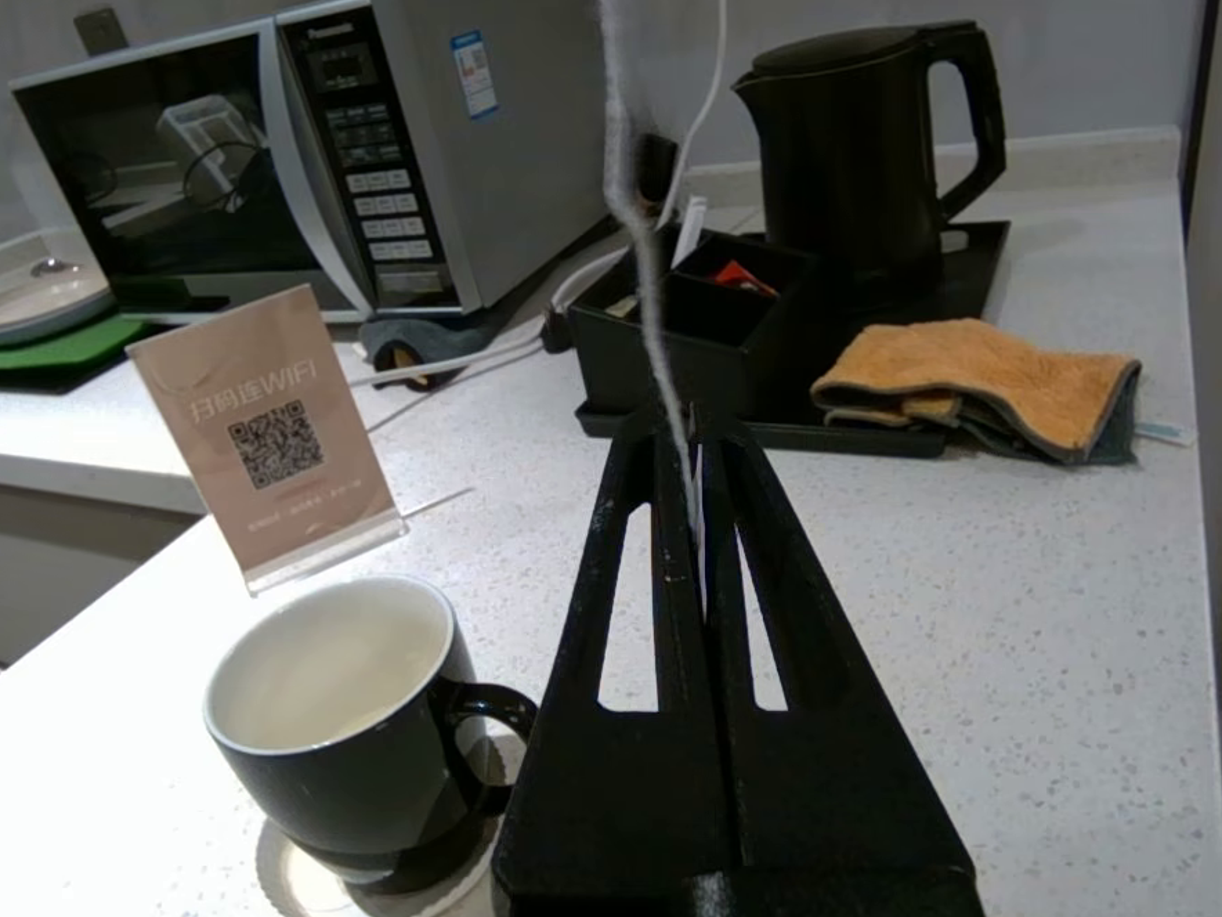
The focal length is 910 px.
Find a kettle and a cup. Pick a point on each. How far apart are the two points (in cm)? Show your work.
Kettle: at (834, 91), depth ≈ 61.3 cm
Cup: at (343, 697), depth ≈ 33.6 cm
Difference in the image plane ≈ 42.4 cm
Depth difference = 61.3 - 33.6 = 27.7 cm
Distance = √(difference in the image plane² + depth difference²) = √(42.4² + 27.7²) = 50.6 cm
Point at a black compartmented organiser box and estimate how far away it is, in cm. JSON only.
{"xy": [754, 345], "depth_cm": 54.0}
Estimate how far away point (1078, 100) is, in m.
0.830
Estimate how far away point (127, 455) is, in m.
0.771
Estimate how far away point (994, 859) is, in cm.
31.3
